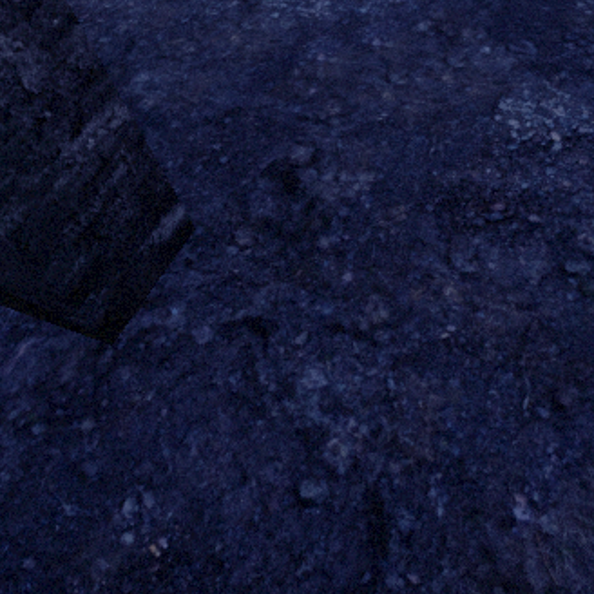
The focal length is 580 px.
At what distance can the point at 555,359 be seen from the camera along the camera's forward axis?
2.01 meters

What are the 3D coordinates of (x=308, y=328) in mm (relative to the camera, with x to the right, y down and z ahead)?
(59, 106, 2331)

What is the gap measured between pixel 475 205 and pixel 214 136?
4.74 feet

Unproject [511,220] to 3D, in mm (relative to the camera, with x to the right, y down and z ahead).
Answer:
(915, -326, 2347)

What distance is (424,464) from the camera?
1968 mm

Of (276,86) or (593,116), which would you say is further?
(276,86)

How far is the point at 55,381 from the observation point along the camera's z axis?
2498 mm

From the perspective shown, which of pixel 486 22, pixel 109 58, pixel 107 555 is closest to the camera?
pixel 107 555

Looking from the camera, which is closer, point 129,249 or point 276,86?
point 129,249

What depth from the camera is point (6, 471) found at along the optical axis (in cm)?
235

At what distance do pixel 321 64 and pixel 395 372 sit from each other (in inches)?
76.5

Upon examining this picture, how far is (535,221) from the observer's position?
2.31 m

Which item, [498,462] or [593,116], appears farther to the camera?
[593,116]

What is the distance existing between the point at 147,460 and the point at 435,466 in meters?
0.98

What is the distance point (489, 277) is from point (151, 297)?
55.5 inches

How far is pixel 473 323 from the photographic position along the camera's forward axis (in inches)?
85.1

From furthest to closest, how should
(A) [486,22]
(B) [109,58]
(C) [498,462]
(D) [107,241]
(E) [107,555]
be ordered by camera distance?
(B) [109,58]
(A) [486,22]
(D) [107,241]
(E) [107,555]
(C) [498,462]

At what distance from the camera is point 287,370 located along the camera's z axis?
7.43ft

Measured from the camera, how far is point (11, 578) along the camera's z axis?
215 centimetres

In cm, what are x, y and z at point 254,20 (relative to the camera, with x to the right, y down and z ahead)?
(-28, -181, 361)

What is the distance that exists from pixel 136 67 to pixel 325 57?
1.20m

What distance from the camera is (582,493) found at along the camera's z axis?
1.80 meters

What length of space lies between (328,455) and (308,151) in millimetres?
1468
